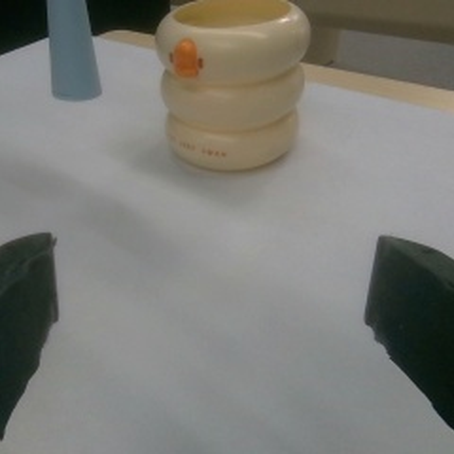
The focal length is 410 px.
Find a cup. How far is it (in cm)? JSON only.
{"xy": [231, 86], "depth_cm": 26.6}
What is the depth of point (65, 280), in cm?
24.0
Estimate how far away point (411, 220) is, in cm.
25.4
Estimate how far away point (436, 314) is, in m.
0.08
